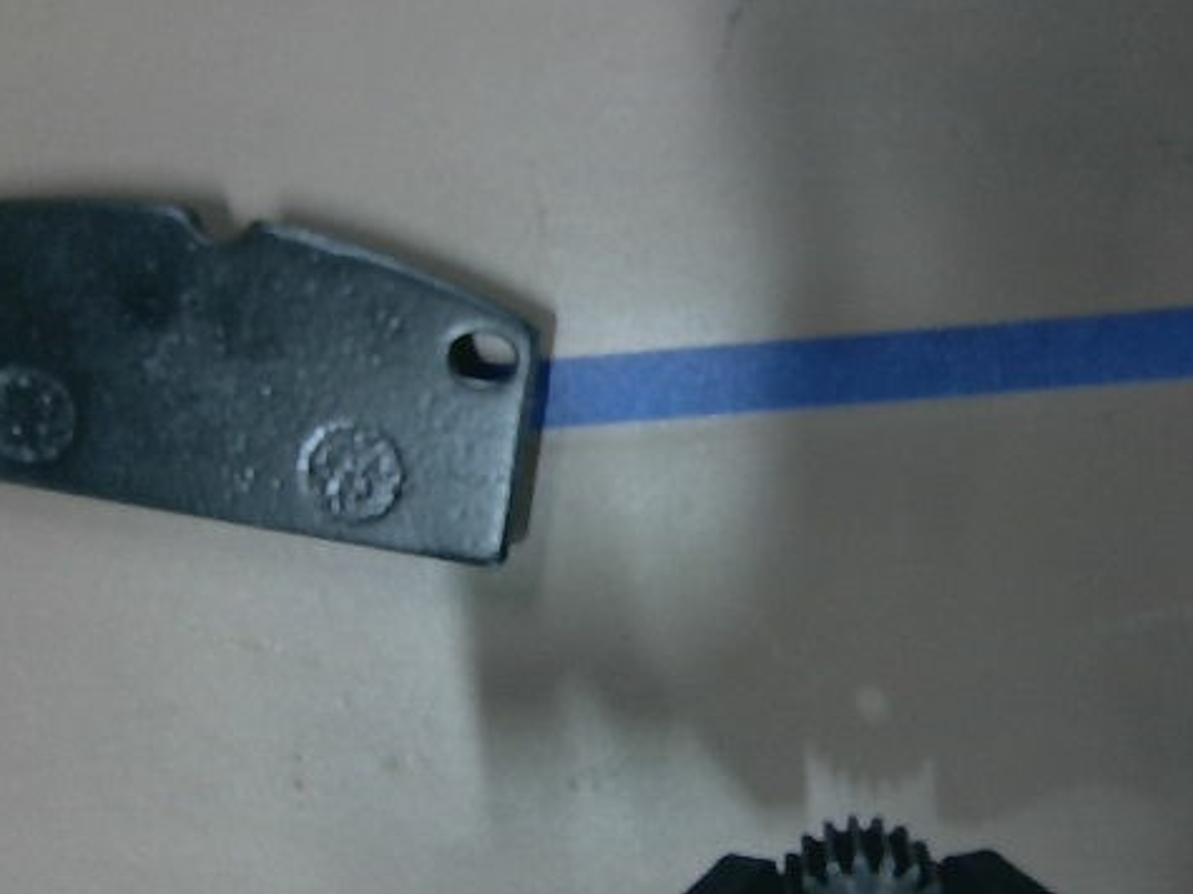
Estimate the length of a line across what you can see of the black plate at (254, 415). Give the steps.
Physical size ≈ 4.1 cm
Edges: (213, 517), (265, 223)
Size in the image = √((265 - 213)² + (517 - 223)²) = 299 px
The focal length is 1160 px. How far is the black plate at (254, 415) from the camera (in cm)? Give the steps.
Depth = focal length · physical size / size in the image = 1160 · 4.1 / 299 = 15.9 cm
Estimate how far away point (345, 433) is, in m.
0.159
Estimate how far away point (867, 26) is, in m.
0.159
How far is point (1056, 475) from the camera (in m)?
0.169
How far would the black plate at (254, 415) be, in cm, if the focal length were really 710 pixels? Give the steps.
Depth = focal length · physical size / size in the image = 710 · 4.1 / 299 = 9.7 cm
